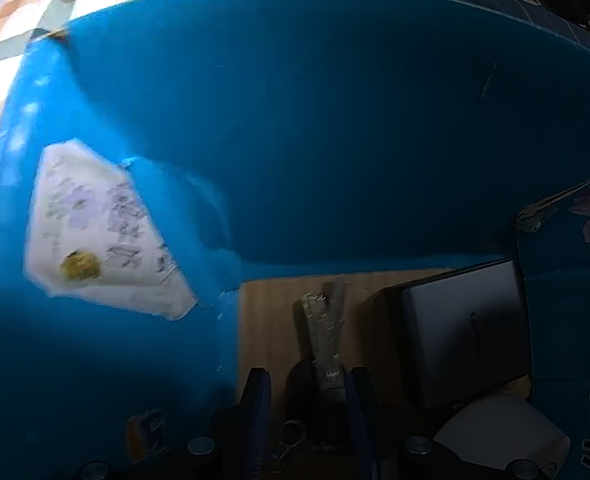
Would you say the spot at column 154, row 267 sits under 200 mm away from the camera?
yes

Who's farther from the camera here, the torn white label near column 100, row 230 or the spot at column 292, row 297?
the spot at column 292, row 297

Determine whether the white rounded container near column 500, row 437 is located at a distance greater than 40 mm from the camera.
yes

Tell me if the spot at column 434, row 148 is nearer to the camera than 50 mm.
no

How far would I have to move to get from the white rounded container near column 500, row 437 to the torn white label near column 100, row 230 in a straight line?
156 mm

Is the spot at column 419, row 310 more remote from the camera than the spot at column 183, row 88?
yes

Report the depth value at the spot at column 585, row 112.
89 mm

